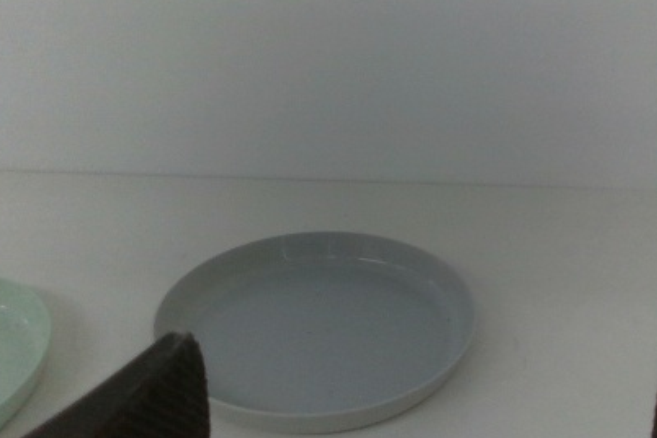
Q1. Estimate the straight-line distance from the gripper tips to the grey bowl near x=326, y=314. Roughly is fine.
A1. About 35 centimeters

